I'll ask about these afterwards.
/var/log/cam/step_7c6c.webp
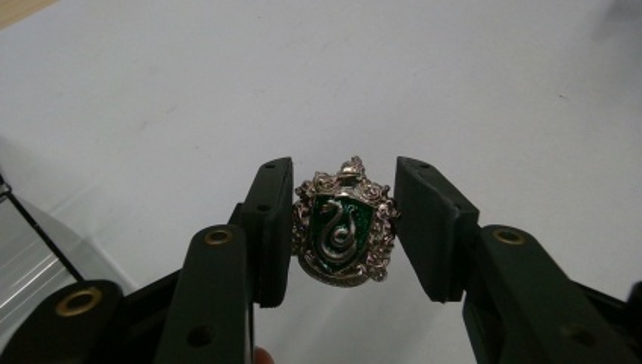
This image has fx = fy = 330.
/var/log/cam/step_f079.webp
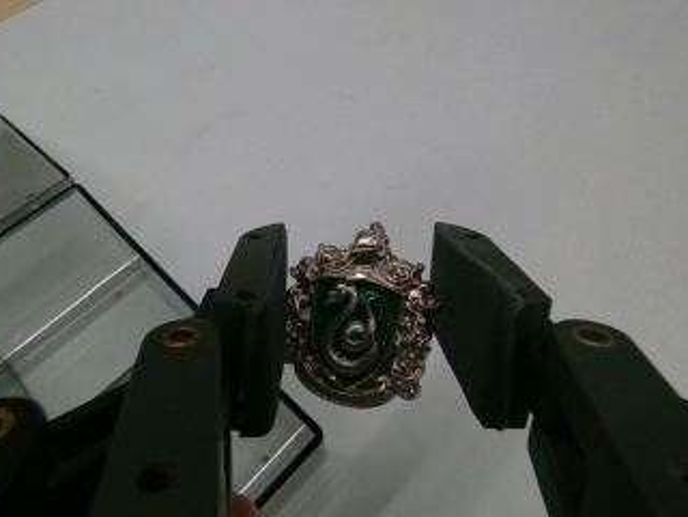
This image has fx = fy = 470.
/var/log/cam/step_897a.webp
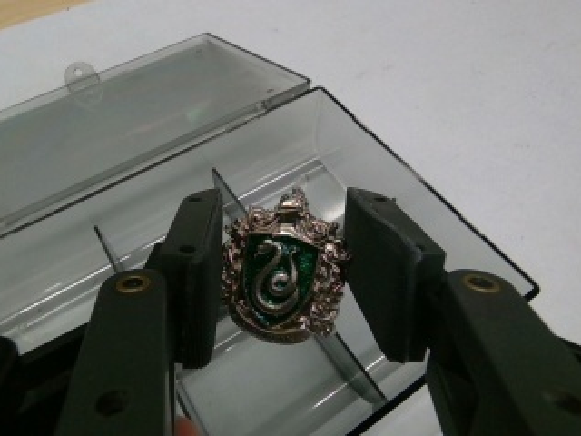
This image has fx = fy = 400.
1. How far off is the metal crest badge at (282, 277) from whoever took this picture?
8.8 centimeters.
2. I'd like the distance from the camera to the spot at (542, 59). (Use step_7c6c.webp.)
22.6 centimeters.
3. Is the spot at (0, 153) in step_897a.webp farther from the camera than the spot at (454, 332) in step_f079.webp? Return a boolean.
True
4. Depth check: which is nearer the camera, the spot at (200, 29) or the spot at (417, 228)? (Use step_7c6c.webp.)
The spot at (417, 228).
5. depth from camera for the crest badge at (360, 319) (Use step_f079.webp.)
9.0 centimeters.
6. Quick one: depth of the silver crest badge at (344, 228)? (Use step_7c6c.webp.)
8.9 centimeters.
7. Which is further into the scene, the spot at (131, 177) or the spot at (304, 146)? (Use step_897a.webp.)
The spot at (304, 146).
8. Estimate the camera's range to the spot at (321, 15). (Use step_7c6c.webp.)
25.8 centimeters.
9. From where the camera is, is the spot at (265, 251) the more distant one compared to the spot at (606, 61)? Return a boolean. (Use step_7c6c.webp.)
False
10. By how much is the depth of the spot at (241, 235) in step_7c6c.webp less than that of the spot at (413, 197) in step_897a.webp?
10.0 centimeters.
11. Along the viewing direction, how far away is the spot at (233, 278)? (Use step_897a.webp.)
9.1 centimeters.
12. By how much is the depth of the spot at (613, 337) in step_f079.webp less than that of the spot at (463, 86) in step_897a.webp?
18.9 centimeters.
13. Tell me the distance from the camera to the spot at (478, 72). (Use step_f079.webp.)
24.9 centimeters.
